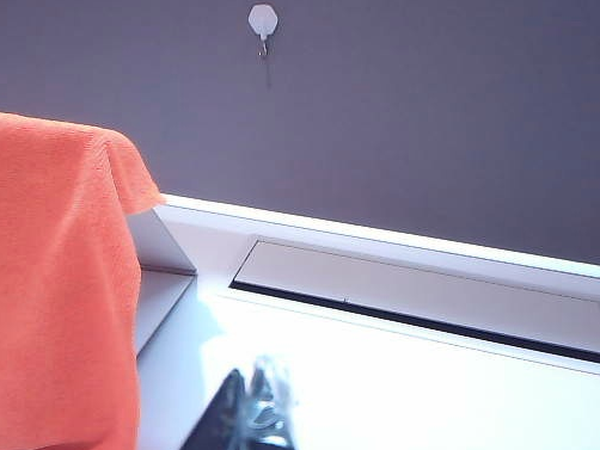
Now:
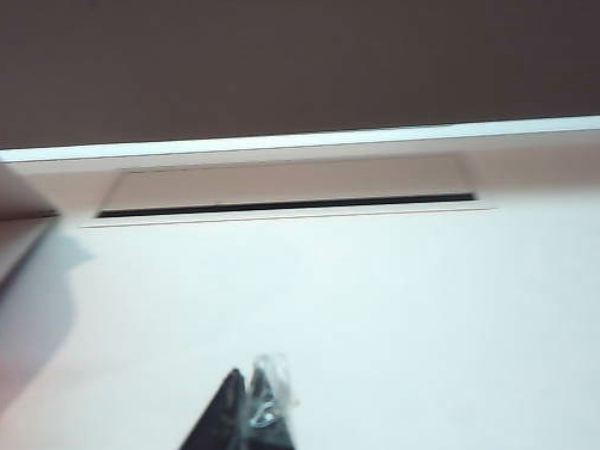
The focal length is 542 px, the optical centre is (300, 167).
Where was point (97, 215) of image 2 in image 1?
[229, 284]
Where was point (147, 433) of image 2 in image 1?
out of view
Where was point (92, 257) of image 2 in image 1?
[222, 332]
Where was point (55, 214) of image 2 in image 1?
[195, 274]
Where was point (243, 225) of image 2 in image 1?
[367, 332]
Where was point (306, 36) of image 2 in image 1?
[463, 151]
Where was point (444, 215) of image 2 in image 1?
[580, 377]
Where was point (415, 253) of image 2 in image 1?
[546, 418]
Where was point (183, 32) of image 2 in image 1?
[342, 125]
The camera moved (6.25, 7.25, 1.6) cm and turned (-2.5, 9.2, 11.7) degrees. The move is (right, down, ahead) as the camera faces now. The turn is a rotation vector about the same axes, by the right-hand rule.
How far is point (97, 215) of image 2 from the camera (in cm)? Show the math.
Same point in image 1: (229, 284)
Lens distortion: small
Corrected for the turn = (229, 284) rotated by (2.5, -9.2, -11.7) degrees = (163, 284)
Parallax in y = 284 - 215 = 69 px
Pixels from centre = 284 - 167 = 117 px
Depth = (focal length · move down - pixels from centre · move ahead) / parallax = (542 · 7.25 - 117 · 1.6) / 69 = (3929.5 - 187.2) / 69 = 3742.3 / 69 = 54.2 cm
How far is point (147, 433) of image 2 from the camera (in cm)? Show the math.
Same point in image 1: out of view, so can't triangulate
Estimated depth ≈ 32.3 cm
